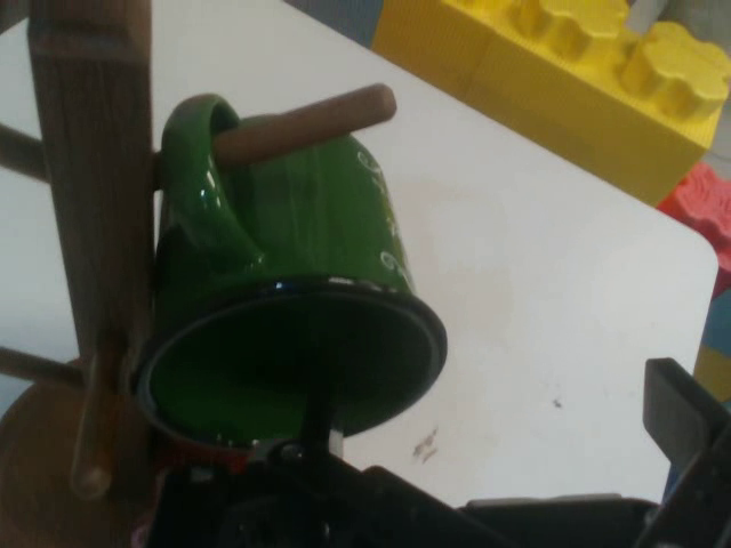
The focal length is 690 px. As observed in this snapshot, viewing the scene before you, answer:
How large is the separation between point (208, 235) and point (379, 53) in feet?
2.857

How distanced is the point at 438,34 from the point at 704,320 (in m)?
0.537

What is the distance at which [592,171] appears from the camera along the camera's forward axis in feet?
3.122

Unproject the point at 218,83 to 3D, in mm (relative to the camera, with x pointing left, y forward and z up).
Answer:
(121, 569, 155)

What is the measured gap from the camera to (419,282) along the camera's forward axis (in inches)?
20.12

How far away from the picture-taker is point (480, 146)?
1.980ft

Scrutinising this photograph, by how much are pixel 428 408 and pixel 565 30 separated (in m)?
0.603

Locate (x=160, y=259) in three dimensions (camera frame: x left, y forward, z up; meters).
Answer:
(0.057, 0.193, 0.004)

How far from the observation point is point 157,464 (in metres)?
0.302

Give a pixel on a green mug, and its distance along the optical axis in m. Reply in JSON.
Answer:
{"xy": [308, 263], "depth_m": 0.173}

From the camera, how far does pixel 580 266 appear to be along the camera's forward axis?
55.7cm

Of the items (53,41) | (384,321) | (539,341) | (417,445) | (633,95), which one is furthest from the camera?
(633,95)

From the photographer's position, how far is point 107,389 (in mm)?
196

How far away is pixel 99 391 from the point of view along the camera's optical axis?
19.5 centimetres

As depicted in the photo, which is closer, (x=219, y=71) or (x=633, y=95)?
(x=219, y=71)

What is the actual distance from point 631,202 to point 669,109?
1.068ft

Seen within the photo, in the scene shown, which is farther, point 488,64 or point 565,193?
point 488,64

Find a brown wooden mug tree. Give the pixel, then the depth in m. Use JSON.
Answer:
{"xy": [97, 171], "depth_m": 0.152}

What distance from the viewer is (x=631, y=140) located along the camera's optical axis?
2.950 ft
